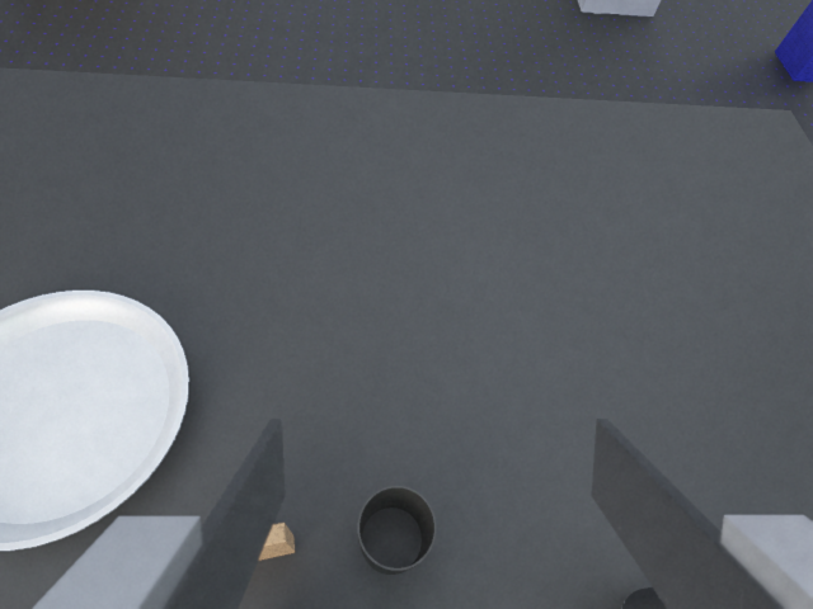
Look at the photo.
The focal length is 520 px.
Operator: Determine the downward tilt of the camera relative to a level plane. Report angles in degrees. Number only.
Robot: 58
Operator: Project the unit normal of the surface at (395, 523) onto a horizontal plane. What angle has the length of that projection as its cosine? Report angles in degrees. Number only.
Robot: 90
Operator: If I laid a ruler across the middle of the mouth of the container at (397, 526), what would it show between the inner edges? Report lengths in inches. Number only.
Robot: 1.8
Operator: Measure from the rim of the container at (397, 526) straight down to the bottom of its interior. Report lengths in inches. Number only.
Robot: 2.3
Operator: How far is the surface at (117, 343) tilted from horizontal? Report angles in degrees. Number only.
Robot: 0
